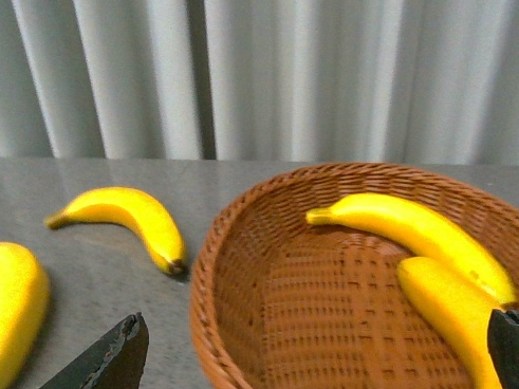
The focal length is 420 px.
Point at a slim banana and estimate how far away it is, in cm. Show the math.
Position in the image: (402, 220)
Endpoints: (336, 202), (505, 272)
Size in the image = √((505 − 336)² + (272 − 202)²) = 183 px
Physical size ≈ 15.7 cm
Depth = focal length × physical size ÷ size in the image = 420 × 15.7 ÷ 183 = 36.0 cm
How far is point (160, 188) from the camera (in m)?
0.542
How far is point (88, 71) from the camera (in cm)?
61.3
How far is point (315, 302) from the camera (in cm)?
32.8
